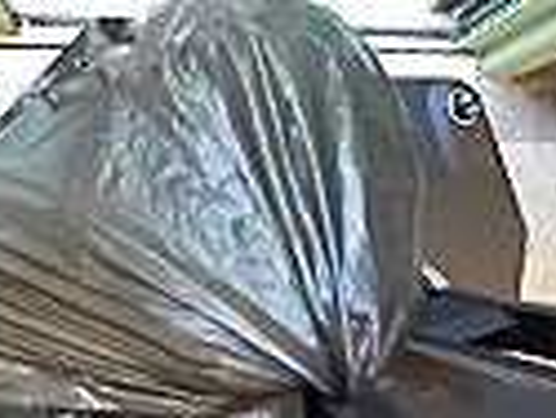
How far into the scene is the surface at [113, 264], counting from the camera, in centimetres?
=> 14.0
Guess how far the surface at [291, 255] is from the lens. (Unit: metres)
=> 0.127
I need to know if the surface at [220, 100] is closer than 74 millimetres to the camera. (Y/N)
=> N
